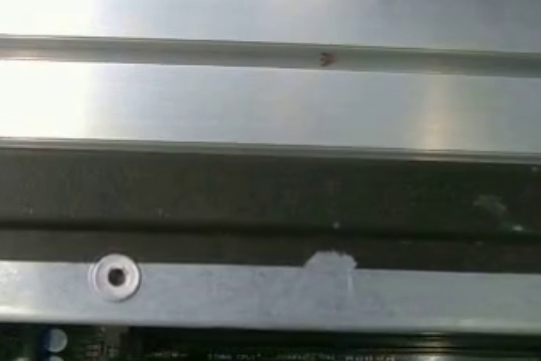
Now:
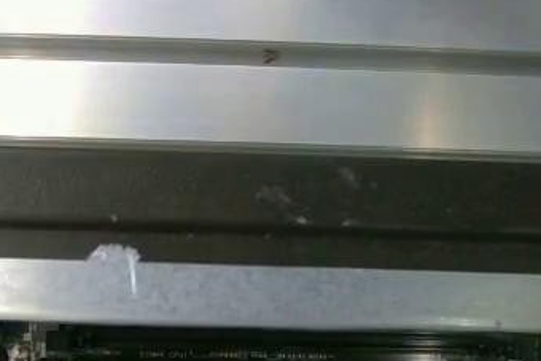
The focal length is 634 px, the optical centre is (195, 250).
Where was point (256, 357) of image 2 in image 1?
[324, 359]
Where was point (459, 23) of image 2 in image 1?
[515, 26]
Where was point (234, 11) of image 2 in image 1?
[293, 15]
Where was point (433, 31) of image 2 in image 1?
[490, 34]
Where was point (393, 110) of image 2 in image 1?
[452, 113]
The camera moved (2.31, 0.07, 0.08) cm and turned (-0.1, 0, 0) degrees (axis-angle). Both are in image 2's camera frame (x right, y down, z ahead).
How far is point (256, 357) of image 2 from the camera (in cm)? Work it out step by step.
In image 1: (324, 359)
Lens distortion: small
Without the rotation = (324, 359) rotated by (0.1, 0, 0) degrees = (324, 358)
Disparity in x = 324 - 256 = 68 px
Pixels from centre = 324 - 195 = 129 px
Depth = (focal length * move right - pixels from centre * move ahead) / disparity = (634 * 2.31 - 129 * 0.08) / 68 = (1464.54 - 10.32) / 68 = 1454.22 / 68 = 21.4 cm
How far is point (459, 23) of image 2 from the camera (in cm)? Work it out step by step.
In image 1: (515, 26)
Lens distortion: small
Without the rotation = (515, 26) rotated by (0.1, 0, 0) degrees = (515, 25)
Disparity in x = 515 - 459 = 56 px
Pixels from centre = 515 - 195 = 320 px
Depth = (focal length * move right - pixels from centre * move ahead) / disparity = (634 * 2.31 - 320 * 0.08) / 56 = (1464.54 - 25.6) / 56 = 1438.94 / 56 = 25.7 cm
